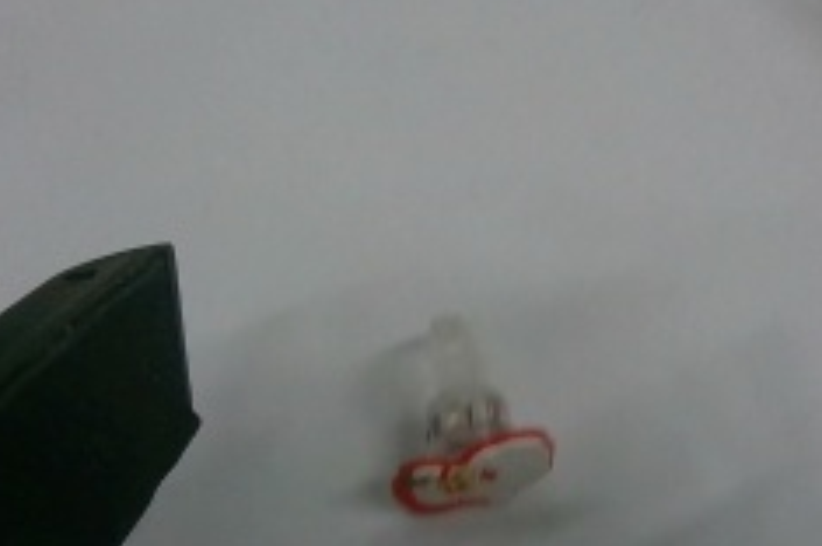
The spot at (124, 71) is 0 inches above the table.
